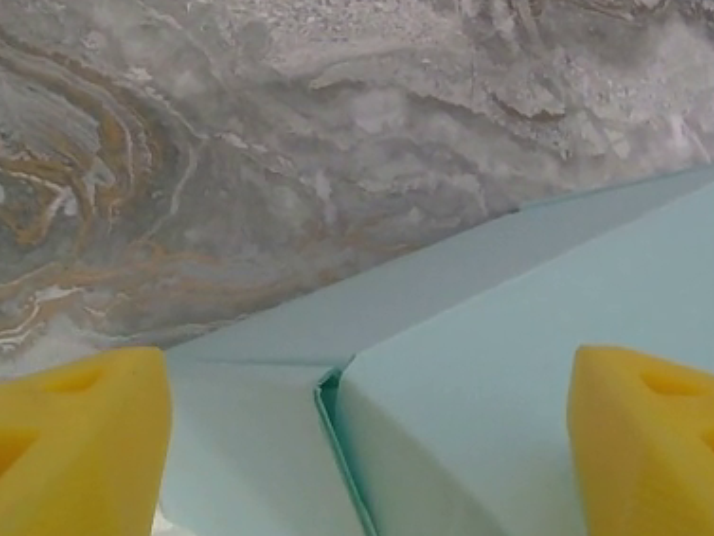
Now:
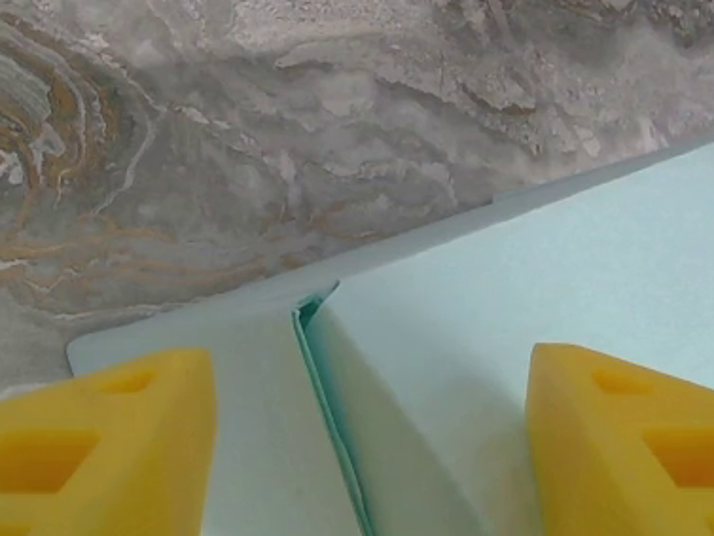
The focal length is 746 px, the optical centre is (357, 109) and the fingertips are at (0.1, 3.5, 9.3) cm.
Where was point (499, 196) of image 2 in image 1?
[528, 203]
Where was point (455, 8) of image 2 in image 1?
[485, 18]
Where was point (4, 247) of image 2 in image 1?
[63, 275]
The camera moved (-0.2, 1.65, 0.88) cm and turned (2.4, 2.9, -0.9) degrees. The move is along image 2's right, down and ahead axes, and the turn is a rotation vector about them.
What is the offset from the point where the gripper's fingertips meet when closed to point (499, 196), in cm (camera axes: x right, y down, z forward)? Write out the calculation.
In image 1: (528, 203)
Lens distortion: small
Without the rotation = (528, 203) rotated by (-2.4, -2.9, 0.9) degrees = (488, 236)
Disparity in y = 236 - 196 = 40 px
Pixels from centre = 236 - 109 = 127 px
Depth = (focal length × move down - pixels from centre × move ahead) / disparity = (746 × 1.65 - 127 × 0.88) / 40 = (1230.9 - 111.76) / 40 = 1119.14 / 40 = 28.0 cm
Right of the camera = (x - centre x) × depth / focal length = (499 - 357) × 28.0 / 746 = 5.3 cm
Down from the camera = (y - centre y) × depth / focal length = (196 - 109) × 28.0 / 746 = 3.3 cm
From the fingertips = (right, down, depth) - fingertips = (5.3, 3.3, 28.0) - (0.1, 3.5, 9.3) = (5.2, -0.2, 18.7) cm
Is that point where the fingertips would close? no
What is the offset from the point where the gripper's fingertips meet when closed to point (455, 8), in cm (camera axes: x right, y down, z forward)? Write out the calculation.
In image 1: (485, 18)
Lens distortion: small
Without the rotation = (485, 18) rotated by (-2.4, -2.9, 0.9) degrees = (447, 52)
Disparity in y = 52 - 8 = 44 px
Pixels from centre = 52 - 109 = -57 px
Depth = (focal length × move down - pixels from centre × move ahead) / disparity = (746 × 1.65 - (-57) × 0.88) / 44 = (1230.9 - (-50.16)) / 44 = 1281.06 / 44 = 29.1 cm
Right of the camera = (x - centre x) × depth / focal length = (455 - 357) × 29.1 / 746 = 3.8 cm
Down from the camera = (y - centre y) × depth / focal length = (8 - 109) × 29.1 / 746 = -3.9 cm
From the fingertips = (right, down, depth) - fingertips = (3.8, -3.9, 29.1) - (0.1, 3.5, 9.3) = (3.7, -7.4, 19.8) cm
Is that point where the fingertips would close? no
